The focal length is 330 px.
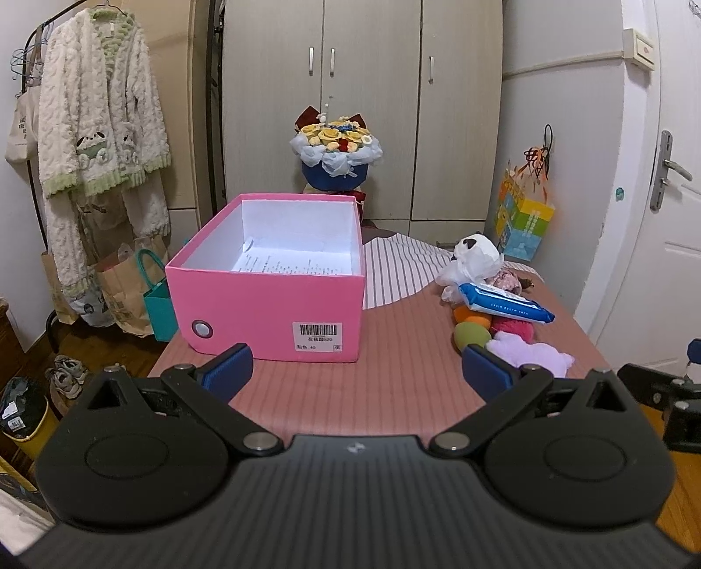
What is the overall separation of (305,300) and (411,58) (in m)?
1.04

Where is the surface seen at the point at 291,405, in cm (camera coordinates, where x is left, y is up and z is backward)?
(5.9, -12.9, -28.6)

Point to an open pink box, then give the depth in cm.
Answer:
(281,302), 30.2 cm

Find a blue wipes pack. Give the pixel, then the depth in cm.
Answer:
[508, 302], 35.7 cm

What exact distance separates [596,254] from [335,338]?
0.71m

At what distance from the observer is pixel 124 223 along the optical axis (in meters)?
1.17

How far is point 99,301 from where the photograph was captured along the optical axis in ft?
3.24

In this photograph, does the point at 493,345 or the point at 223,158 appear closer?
the point at 493,345

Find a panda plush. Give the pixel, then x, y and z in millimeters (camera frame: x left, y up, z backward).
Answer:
(478, 254), at (-175, 21, -436)

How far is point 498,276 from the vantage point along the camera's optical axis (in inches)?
17.62

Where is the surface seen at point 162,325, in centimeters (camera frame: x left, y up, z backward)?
(64.6, -19.0, -96.1)

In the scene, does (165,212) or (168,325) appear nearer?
(168,325)

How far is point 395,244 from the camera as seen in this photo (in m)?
0.63

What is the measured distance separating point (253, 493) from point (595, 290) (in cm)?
92.8

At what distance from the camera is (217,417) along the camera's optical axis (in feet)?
0.22

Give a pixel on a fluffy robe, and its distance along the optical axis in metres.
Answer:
[97,145], 0.698 metres

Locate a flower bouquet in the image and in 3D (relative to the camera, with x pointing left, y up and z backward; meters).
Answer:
(335, 153), at (0.047, 0.309, -0.838)

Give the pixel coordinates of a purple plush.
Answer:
(532,357)

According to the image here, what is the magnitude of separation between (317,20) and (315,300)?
1.04 m

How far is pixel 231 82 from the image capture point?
3.043 ft

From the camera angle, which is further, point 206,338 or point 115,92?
point 115,92

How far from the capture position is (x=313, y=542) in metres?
0.04

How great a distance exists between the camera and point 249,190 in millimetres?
1111
